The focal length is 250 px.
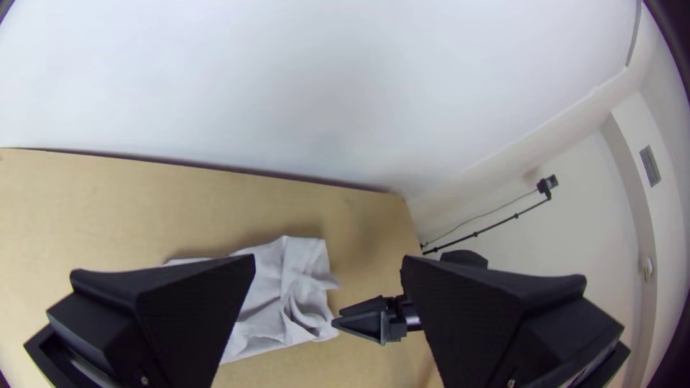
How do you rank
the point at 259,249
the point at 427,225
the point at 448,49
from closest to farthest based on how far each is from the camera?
the point at 448,49
the point at 259,249
the point at 427,225

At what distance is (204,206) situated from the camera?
41.5cm

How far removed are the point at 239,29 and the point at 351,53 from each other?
0.525 feet

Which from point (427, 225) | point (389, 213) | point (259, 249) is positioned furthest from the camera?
point (427, 225)

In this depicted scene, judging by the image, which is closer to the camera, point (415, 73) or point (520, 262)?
point (415, 73)

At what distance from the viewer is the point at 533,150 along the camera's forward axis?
0.982 metres

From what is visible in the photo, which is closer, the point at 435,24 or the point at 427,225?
the point at 435,24

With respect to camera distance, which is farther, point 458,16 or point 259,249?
point 259,249

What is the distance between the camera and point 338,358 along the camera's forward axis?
17.61 inches

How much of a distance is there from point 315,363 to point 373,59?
1.819 feet

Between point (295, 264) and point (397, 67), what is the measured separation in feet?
1.329

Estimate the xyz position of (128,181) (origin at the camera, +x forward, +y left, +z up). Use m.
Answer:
(0.327, 0.350, 0.027)

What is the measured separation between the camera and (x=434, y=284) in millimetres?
78

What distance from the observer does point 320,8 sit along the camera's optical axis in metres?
0.232

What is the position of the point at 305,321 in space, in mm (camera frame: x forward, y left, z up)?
(407, 44, -224)

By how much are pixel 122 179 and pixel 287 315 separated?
383 millimetres

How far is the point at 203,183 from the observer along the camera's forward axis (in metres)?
0.430

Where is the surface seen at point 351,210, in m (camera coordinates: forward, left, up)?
(0.673, -0.061, -0.035)

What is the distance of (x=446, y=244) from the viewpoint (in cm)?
167.7

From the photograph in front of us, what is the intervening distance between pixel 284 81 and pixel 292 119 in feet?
0.312

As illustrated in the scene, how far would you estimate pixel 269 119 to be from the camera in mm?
408

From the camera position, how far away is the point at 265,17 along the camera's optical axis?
226mm

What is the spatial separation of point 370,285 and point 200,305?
0.588 m
